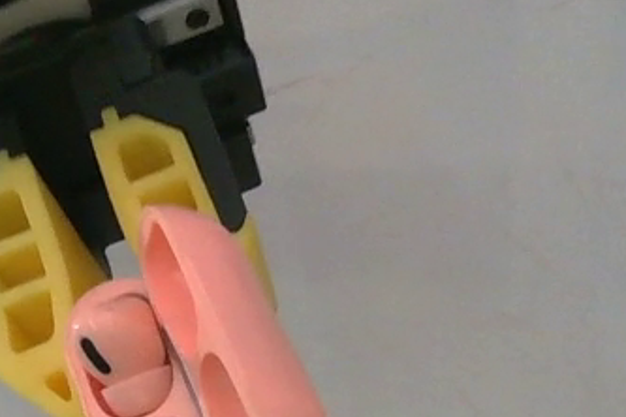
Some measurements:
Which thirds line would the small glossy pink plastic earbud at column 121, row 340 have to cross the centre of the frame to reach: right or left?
Right

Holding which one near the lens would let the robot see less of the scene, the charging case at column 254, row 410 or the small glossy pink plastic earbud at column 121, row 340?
The charging case

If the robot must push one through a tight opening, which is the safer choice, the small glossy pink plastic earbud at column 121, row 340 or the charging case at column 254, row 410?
The small glossy pink plastic earbud

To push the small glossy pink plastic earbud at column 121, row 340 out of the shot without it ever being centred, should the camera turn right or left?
Right

